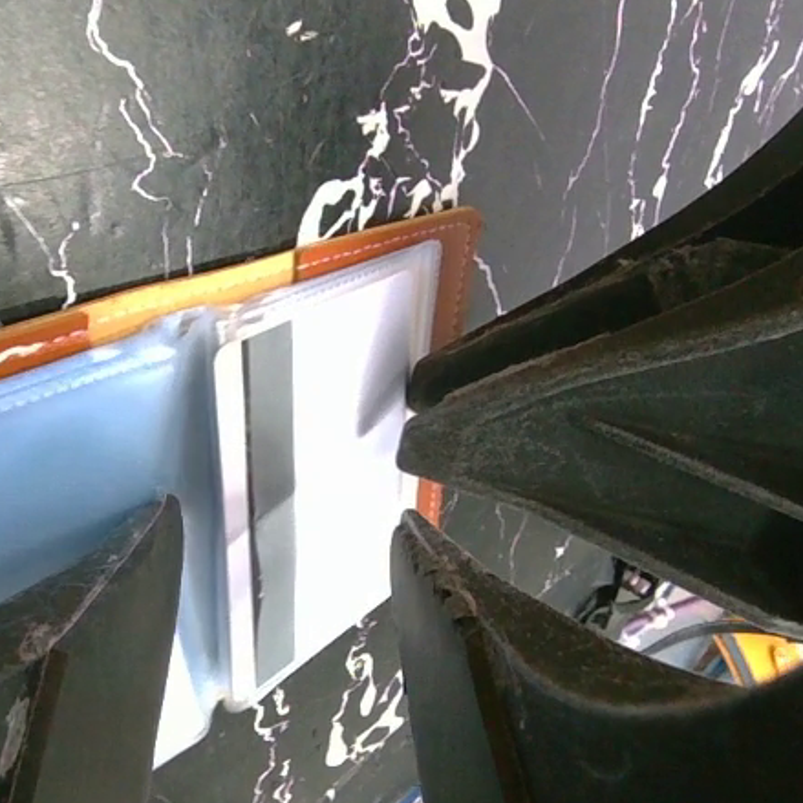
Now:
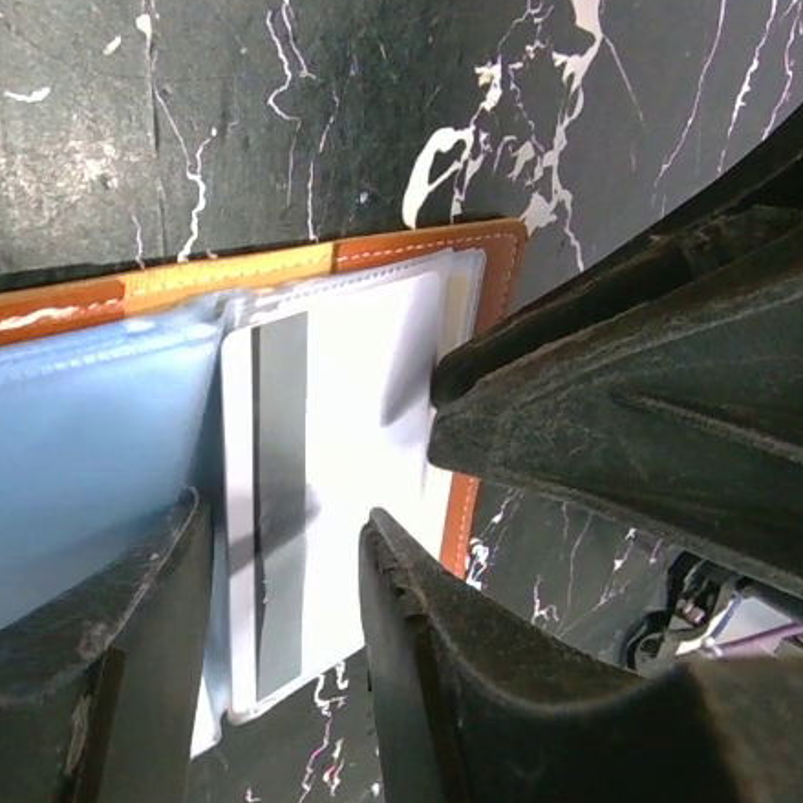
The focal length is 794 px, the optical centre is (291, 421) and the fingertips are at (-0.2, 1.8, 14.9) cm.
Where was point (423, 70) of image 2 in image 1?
[301, 129]
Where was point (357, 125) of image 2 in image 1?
[234, 194]
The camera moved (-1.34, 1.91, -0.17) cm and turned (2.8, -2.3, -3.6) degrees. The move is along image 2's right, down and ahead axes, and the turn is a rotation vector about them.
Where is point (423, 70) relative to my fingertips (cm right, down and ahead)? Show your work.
In image 1: (301, 129)
Lens distortion: small
Corrected for the turn = (301, 129) rotated by (-2.8, 2.3, 3.6) degrees = (349, 174)
Shift in y = 174 − 70 = 104 px
Pixels from centre = 174 − 421 = -247 px
Depth = (focal length × move down − pixels from centre × move ahead) ÷ shift = (794 × 1.91 − (-247) × (-0.17)) ÷ 104 = (1516.54 − 41.99) ÷ 104 = 1474.55 ÷ 104 = 14.2 cm
Right of the camera = (x − centre x) × depth ÷ focal length = (423 − 291) × 14.2 ÷ 794 = 2.4 cm
Down from the camera = (y − centre y) × depth ÷ focal length = (70 − 421) × 14.2 ÷ 794 = -6.3 cm
From the fingertips = (right, down, depth) − fingertips = (2.4, -6.3, 14.2) − (-0.2, 1.8, 14.9) = (2.6, -8.1, -0.7) cm
Would closing now pinch that exact spot? no
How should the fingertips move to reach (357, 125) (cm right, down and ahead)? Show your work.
In image 1: (234, 194)
Lens distortion: small
Corrected for the turn = (234, 194) rotated by (-2.8, 2.3, 3.6) degrees = (279, 234)
Shift in y = 234 − 125 = 109 px
Pixels from centre = 234 − 421 = -187 px
Depth = (focal length × move down − pixels from centre × move ahead) ÷ shift = (794 × 1.91 − (-187) × (-0.17)) ÷ 109 = (1516.54 − 31.79) ÷ 109 = 1484.75 ÷ 109 = 13.6 cm
Right of the camera = (x − centre x) × depth ÷ focal length = (357 − 291) × 13.6 ÷ 794 = 1.1 cm
Down from the camera = (y − centre y) × depth ÷ focal length = (125 − 421) × 13.6 ÷ 794 = -5.1 cm
From the fingertips = (right, down, depth) − fingertips = (1.1, -5.1, 13.6) − (-0.2, 1.8, 14.9) = (1.3, -6.9, -1.3) cm
Would closing now pinch that exact spot? no
